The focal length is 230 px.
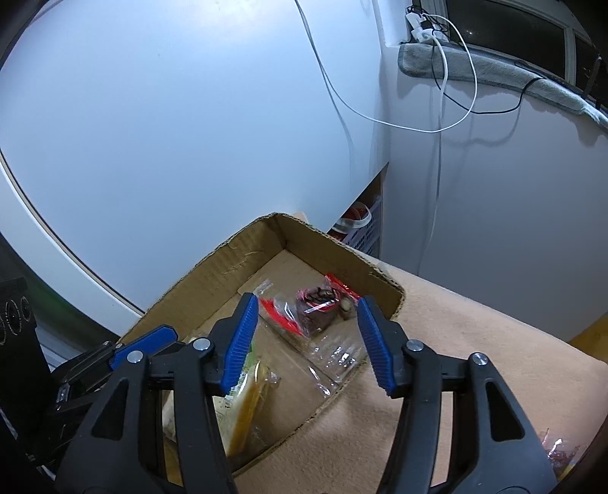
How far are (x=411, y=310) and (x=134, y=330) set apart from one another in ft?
0.922

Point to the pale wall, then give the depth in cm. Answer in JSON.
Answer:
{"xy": [170, 114], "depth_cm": 16.9}

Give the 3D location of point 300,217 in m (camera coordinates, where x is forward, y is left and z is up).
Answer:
(0.378, 0.009, 0.038)

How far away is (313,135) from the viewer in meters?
0.334

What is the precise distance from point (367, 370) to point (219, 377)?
15.6cm

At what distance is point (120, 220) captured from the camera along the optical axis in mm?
168

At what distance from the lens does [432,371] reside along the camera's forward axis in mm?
59

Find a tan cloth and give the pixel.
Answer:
(507,345)

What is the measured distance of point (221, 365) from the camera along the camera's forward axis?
69 mm

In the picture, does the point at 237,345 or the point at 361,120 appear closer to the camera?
the point at 237,345

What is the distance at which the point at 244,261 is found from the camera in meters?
0.251

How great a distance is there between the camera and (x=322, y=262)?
0.234m

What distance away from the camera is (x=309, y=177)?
14.46 inches

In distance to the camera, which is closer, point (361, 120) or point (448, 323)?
point (448, 323)

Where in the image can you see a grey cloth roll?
[494,76]

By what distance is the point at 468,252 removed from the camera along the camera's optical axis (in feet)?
1.928

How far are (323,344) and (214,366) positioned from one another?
0.148m

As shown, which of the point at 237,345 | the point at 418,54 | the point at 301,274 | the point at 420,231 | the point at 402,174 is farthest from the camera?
the point at 420,231

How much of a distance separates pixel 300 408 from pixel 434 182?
58.9 cm

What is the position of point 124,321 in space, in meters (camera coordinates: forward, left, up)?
(0.189, 0.200, -0.089)
